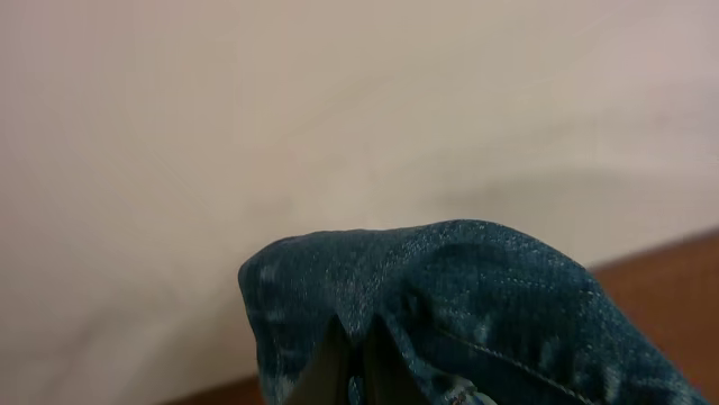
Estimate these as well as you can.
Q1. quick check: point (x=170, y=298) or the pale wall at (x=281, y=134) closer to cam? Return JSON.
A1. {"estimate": "pale wall at (x=281, y=134)"}

